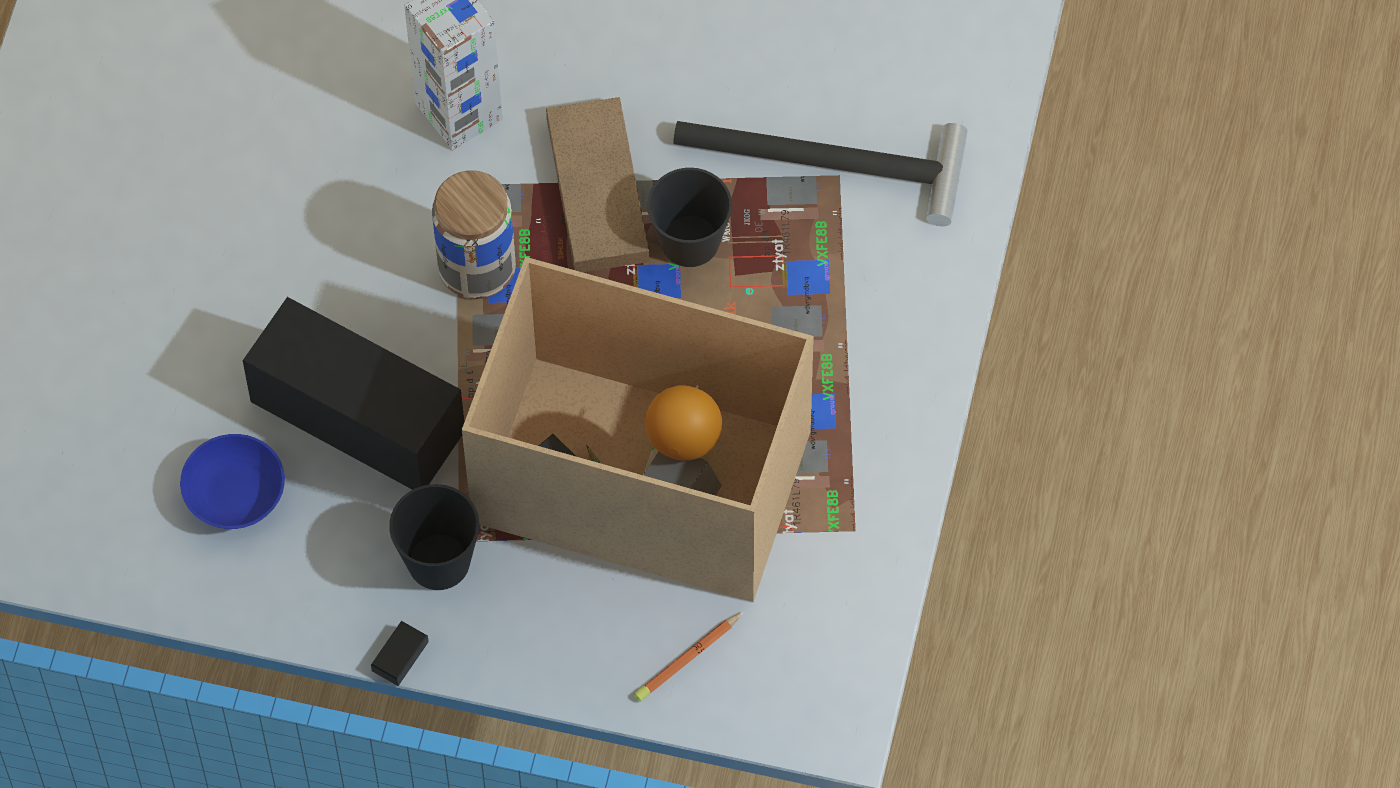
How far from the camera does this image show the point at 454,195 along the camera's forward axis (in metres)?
5.23

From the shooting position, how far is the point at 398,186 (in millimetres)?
5400

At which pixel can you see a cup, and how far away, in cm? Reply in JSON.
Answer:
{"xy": [689, 214], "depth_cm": 537.5}

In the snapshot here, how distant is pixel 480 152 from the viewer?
5.42 meters

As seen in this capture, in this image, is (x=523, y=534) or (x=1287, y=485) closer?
(x=523, y=534)

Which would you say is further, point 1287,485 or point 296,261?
point 1287,485

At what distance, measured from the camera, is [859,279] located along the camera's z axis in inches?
210.59

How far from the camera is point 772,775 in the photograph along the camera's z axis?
5131 millimetres

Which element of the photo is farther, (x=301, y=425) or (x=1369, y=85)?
(x=1369, y=85)

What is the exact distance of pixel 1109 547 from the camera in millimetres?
6122

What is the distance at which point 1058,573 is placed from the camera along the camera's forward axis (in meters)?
6.11

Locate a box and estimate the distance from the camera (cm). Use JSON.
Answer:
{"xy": [454, 67], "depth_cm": 527.2}

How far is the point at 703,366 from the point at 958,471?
1.02 metres

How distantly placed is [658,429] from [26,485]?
0.67 m

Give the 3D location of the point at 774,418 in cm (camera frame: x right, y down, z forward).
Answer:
(7.6, 2.5, 525.7)

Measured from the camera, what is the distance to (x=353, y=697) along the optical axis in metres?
6.04

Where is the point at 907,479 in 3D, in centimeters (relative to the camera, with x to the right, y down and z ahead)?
(21.2, 8.7, 524.8)

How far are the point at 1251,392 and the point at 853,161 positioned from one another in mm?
1000

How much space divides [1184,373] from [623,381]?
1.15 m
